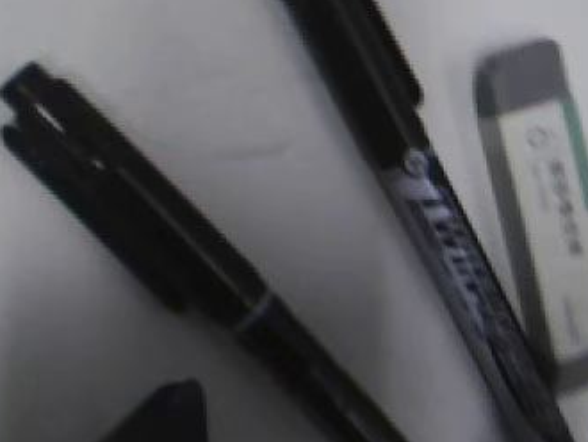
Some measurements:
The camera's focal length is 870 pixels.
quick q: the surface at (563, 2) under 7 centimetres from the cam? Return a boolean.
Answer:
false
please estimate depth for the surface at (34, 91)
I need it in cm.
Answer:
around 13.2 centimetres
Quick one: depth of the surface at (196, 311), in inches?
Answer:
around 5.8 inches
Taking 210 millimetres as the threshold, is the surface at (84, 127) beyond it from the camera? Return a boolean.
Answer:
false
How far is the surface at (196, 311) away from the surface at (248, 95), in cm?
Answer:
around 3.7 centimetres
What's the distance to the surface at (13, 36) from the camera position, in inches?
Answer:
around 5.4 inches
